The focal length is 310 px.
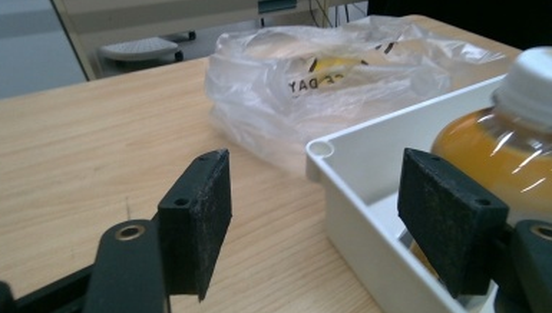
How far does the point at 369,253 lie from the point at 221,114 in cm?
17.5

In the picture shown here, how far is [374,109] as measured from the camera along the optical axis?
0.238 meters

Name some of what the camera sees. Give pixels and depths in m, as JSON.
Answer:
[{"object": "white screw cap", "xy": [549, 79], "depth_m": 0.098}]

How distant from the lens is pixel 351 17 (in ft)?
6.116

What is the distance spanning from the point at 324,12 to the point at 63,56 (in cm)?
123.2

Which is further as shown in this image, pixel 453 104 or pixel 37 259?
pixel 453 104

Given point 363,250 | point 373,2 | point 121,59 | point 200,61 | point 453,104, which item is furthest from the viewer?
point 121,59

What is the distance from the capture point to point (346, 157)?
0.757 ft

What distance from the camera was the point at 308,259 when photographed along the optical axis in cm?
23.1

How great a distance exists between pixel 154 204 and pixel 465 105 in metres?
0.289

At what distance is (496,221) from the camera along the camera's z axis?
67mm

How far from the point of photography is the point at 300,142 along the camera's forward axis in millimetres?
225

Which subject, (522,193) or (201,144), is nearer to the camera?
(522,193)

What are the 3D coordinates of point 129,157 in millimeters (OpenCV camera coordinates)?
(-152, 1, 324)

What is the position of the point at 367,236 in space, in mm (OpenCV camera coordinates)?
(55, 47, 184)

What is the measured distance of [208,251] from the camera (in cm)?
8.0

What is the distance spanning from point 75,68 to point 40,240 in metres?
1.256

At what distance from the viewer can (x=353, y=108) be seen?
0.756ft
